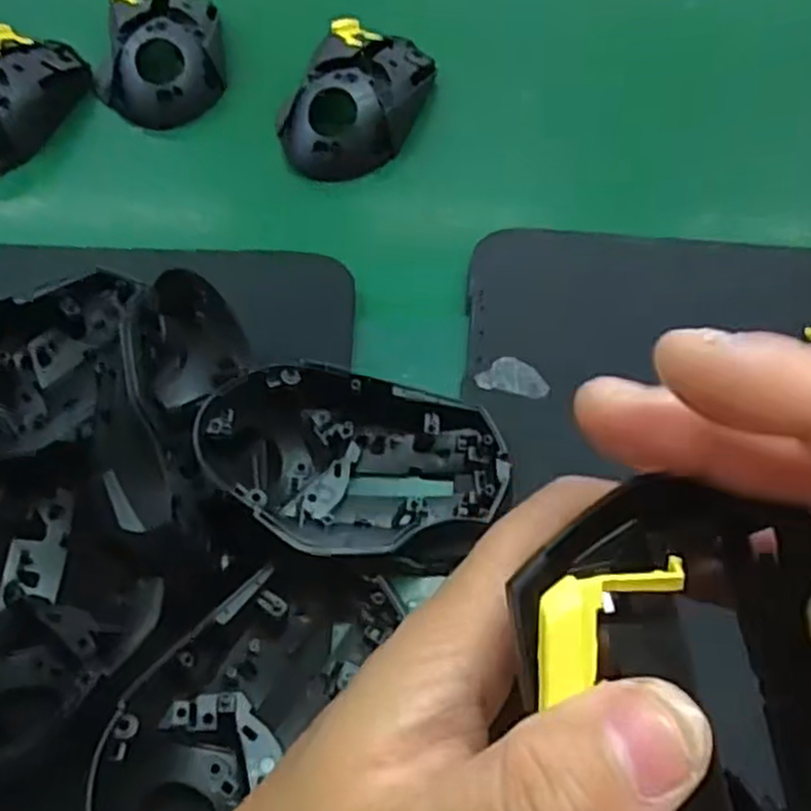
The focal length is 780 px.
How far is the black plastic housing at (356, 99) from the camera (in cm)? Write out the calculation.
Opposite edges: (391, 36), (316, 180)
Actual size ≈ 8.9 cm
Apparent size = √((391 − 316)² + (180 − 36)²) = 162 px
Depth = focal length × actual size / apparent size = 780 × 8.9 / 162 = 42.9 cm
